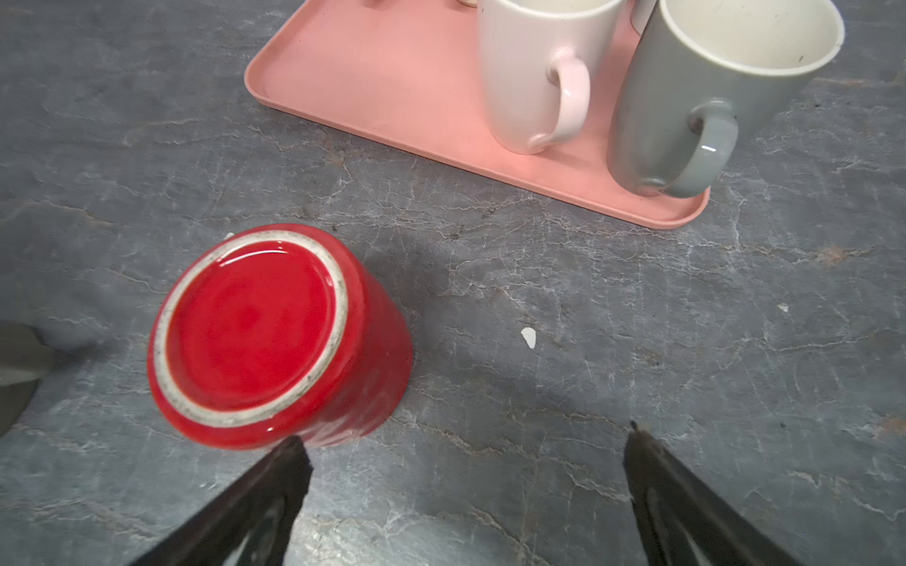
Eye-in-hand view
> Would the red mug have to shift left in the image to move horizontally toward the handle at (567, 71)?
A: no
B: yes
A
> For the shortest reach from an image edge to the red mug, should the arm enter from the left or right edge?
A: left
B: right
A
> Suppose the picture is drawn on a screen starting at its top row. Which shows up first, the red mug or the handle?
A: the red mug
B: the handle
B
